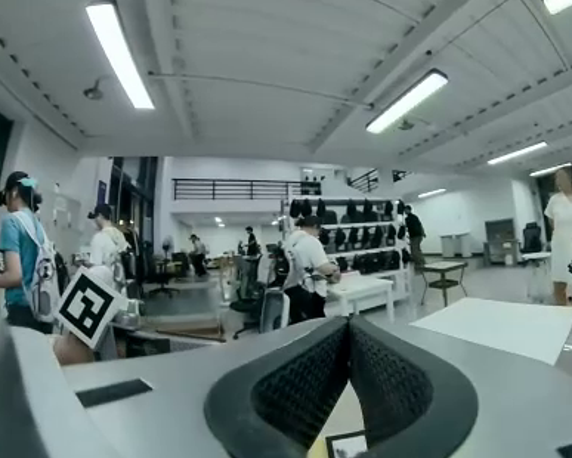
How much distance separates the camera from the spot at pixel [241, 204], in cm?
Roughly 545.7 centimetres from the viewpoint.

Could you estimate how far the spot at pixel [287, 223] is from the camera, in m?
About 3.421 metres.

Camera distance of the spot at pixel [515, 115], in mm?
It's about 1945 millimetres away.

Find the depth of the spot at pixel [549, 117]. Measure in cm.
It's 169.0 centimetres away.

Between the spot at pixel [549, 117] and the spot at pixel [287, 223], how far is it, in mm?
It's about 4717 millimetres.

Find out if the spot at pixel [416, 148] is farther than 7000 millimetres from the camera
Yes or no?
No

